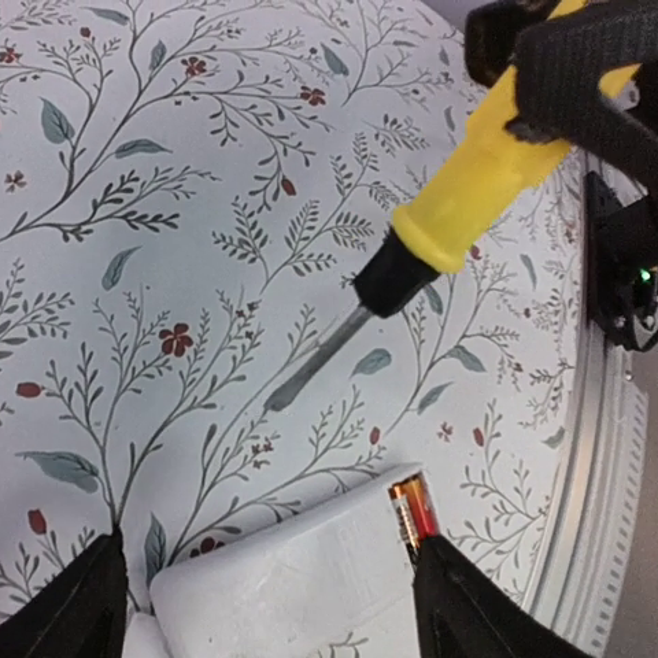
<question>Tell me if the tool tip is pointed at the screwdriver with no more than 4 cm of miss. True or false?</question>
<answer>false</answer>
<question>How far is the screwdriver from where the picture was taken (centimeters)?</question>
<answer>I'd estimate 7.6 cm.</answer>
